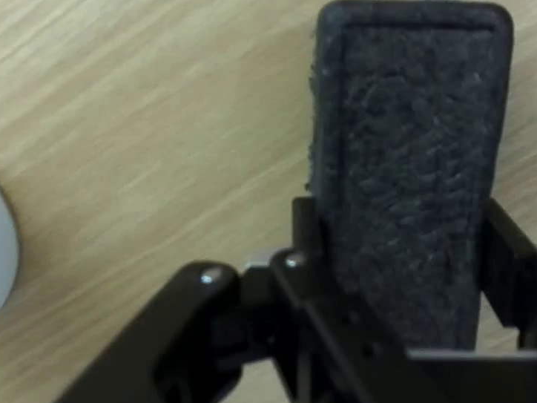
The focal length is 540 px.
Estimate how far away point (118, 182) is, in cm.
20.8
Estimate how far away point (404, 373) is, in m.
0.081
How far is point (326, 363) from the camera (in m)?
0.090
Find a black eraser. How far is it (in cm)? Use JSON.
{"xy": [412, 56], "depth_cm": 13.9}
